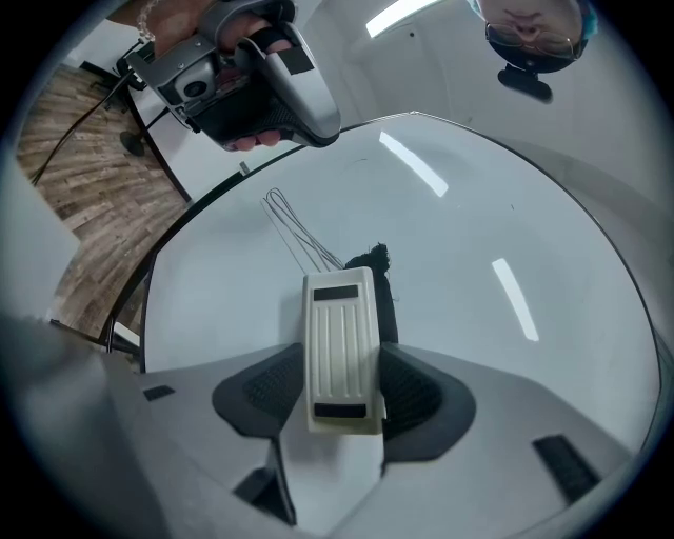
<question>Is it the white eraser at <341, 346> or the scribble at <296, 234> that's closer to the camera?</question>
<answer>the white eraser</answer>
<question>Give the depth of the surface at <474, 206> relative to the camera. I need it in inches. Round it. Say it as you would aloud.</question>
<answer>six inches</answer>
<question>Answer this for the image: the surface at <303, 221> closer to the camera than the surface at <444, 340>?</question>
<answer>nope</answer>
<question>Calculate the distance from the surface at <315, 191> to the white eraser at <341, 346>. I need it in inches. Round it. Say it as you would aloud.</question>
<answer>eight inches</answer>
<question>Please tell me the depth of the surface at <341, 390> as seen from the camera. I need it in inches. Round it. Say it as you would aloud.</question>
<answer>three inches</answer>
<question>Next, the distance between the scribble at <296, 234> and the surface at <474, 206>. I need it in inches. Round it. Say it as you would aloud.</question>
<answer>nine inches</answer>
